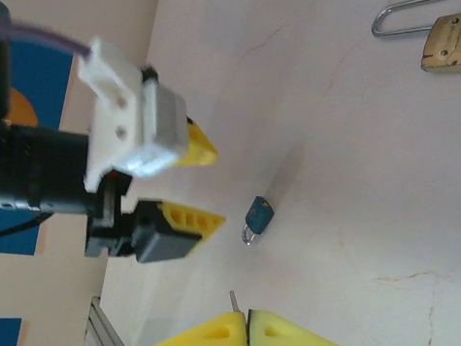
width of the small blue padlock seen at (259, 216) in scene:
2 cm
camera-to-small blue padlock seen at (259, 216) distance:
32 cm
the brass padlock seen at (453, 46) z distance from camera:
20 cm
